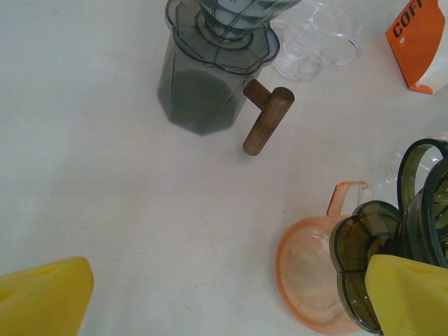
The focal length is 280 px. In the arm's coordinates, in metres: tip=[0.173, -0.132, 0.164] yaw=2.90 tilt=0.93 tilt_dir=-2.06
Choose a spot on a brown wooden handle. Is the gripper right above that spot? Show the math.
Brown wooden handle: pixel (274, 104)
Where the gripper would land: (170, 286)
Gap right in the image ≈ 0.062 m
Gap up in the image ≈ 0.134 m
Image right, in the arm's axes = (cos(yaw), sin(yaw)) = (cos(2.90), sin(2.90)) = (-0.971, 0.239)
Image up, in the arm's axes = (-sin(yaw), cos(yaw)) = (-0.239, -0.971)
Move = gap right × image right + gap up × image up = 0.062 × (-0.971, 0.239) + 0.134 × (-0.239, -0.971) = (-0.092, -0.115) m
Goal = tip + move = (0.173, -0.132) + (-0.092, -0.115) = (0.081, -0.247) m
Distance to move = √((-0.092)² + (-0.115)²) = 0.147 m
Lined up (within 0.02 m)? 0.147 ≥ 0.02, so no
